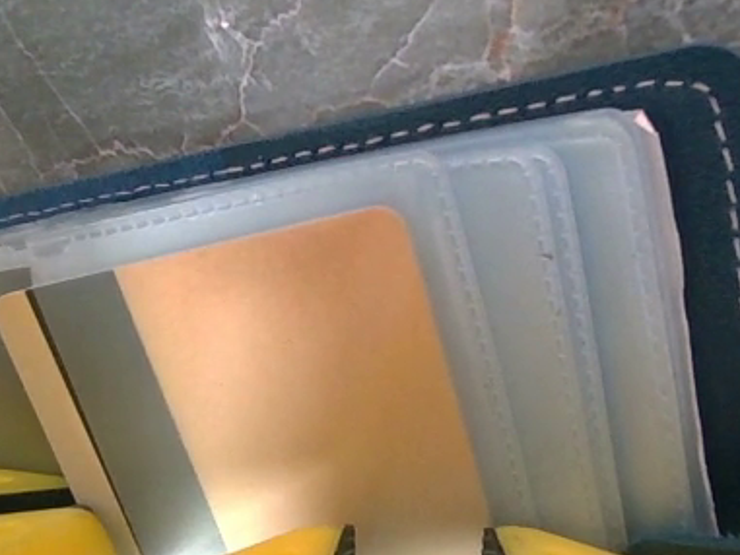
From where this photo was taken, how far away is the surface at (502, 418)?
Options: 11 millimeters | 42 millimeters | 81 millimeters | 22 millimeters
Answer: 81 millimeters
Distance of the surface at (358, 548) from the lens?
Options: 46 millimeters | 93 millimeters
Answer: 93 millimeters
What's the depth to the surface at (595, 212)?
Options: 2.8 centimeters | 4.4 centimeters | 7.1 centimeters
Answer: 7.1 centimeters
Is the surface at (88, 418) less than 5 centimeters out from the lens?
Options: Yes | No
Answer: No
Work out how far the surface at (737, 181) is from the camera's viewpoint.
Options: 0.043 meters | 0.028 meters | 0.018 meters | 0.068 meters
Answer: 0.068 meters
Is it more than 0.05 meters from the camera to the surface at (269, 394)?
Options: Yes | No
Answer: Yes
